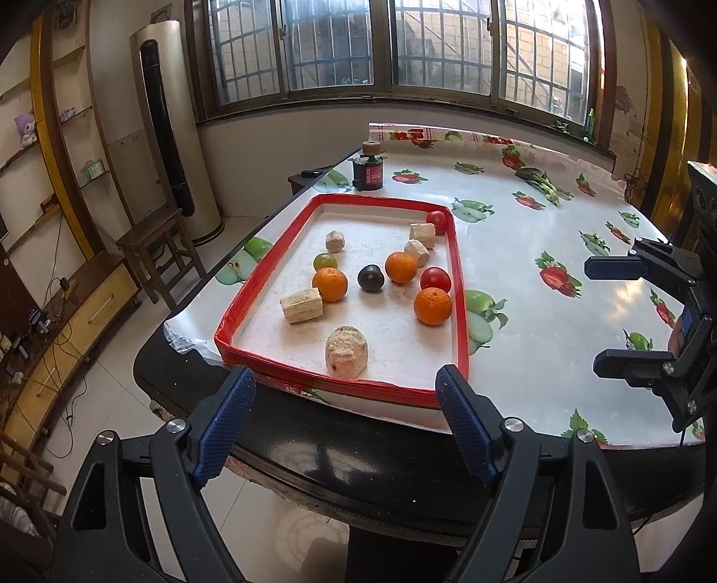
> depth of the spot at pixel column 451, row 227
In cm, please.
34.4 centimeters
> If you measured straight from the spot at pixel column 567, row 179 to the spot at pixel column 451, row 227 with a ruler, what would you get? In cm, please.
61.6 centimeters
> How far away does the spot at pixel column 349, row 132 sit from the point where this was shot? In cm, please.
141.6 centimeters
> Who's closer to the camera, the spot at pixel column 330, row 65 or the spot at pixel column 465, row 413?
the spot at pixel column 465, row 413
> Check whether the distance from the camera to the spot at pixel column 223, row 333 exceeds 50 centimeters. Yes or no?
no
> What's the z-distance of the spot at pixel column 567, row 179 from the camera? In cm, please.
56.5 centimeters
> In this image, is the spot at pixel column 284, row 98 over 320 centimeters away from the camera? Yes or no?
no
